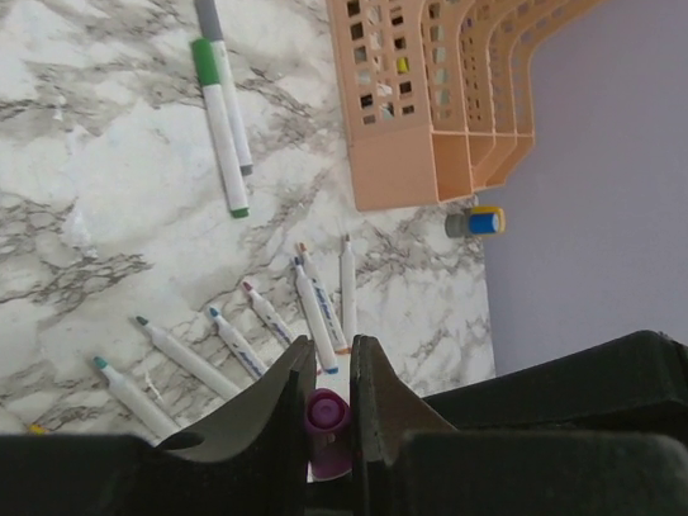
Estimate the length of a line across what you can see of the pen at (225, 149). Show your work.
True size ≈ 12.3 cm
Edge pixels: (199, 38), (241, 217)
Apparent size = sqrt((241 - 199)^2 + (217 - 38)^2) = 184 px
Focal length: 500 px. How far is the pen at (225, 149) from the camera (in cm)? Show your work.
Distance = focal length * true size / apparent size = 500 * 12.3 / 184 = 33.4 cm
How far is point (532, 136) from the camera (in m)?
0.674
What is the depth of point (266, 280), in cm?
39.2
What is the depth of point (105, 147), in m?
0.287
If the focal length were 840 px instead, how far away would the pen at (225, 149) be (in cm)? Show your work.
Distance = focal length * true size / apparent size = 840 * 12.3 / 184 = 56.2 cm
